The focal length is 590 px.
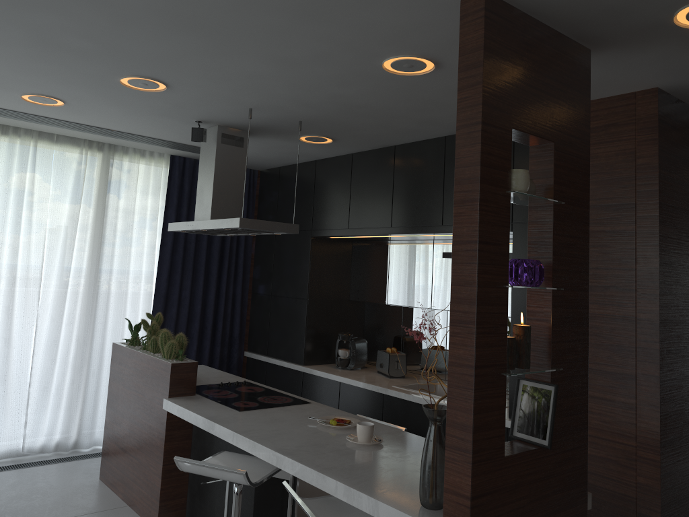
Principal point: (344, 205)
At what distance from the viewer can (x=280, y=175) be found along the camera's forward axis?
5702 millimetres

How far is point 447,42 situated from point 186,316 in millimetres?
3868

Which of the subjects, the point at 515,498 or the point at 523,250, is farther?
the point at 523,250

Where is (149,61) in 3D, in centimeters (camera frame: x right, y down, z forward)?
(-98, -72, 297)

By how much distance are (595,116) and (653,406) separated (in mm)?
1468

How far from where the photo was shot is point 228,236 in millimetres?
5762

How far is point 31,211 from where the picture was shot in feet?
15.5

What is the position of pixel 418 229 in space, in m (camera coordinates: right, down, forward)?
(0.53, 0.17, 4.23)

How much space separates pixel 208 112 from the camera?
3.88m

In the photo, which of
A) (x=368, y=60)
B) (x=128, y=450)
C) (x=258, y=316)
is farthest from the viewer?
(x=258, y=316)

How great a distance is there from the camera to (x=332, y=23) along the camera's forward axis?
7.85 feet

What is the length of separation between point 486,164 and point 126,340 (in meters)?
3.18

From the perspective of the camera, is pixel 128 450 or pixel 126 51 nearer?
pixel 126 51

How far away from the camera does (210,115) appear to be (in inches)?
156

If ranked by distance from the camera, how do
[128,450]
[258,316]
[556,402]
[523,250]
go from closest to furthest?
[556,402] → [523,250] → [128,450] → [258,316]

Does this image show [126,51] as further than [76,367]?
No

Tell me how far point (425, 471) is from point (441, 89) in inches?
91.1

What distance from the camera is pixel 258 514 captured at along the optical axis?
307cm

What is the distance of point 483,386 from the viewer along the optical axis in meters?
1.93

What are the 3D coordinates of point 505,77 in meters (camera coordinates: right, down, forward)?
(0.57, -0.45, 2.10)

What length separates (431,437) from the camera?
3.71 meters

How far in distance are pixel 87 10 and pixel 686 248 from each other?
304 cm

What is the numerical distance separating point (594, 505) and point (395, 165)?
2518mm
